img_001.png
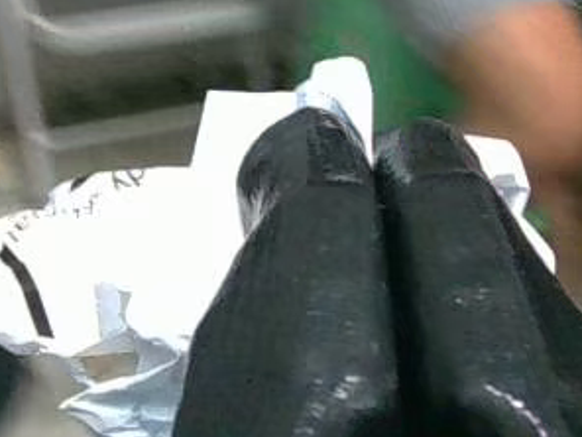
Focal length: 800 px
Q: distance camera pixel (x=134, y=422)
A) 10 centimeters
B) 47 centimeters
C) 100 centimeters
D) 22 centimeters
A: A
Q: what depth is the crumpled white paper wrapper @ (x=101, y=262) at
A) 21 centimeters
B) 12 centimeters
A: B
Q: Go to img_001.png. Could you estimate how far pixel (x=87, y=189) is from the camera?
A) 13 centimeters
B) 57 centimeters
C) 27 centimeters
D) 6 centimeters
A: A
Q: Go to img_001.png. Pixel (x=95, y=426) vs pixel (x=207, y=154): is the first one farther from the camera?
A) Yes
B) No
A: B
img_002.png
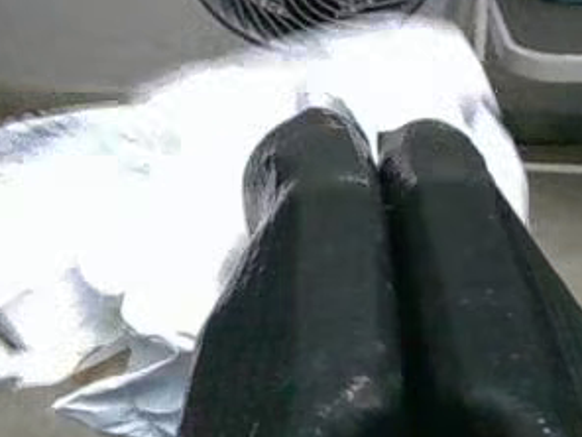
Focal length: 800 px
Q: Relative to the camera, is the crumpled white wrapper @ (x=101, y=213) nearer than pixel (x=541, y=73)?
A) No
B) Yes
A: B
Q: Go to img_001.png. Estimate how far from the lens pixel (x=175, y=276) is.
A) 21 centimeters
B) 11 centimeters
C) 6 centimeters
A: B
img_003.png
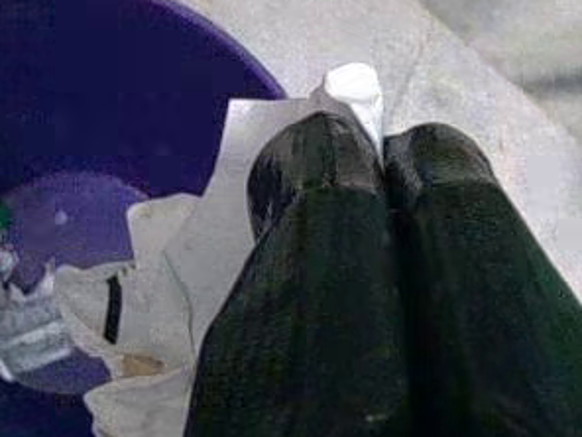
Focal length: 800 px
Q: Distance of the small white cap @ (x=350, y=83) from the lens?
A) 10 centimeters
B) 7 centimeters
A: A
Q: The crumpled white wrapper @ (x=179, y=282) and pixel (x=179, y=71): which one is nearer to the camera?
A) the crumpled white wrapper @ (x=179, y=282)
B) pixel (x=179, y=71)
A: A
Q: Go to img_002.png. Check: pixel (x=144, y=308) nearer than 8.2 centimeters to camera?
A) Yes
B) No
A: B
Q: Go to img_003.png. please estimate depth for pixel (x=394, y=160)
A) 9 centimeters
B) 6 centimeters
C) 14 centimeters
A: A
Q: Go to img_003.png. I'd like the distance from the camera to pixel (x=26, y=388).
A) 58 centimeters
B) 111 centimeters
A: A
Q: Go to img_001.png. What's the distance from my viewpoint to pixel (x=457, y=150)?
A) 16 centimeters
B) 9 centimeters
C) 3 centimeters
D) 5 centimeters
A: B
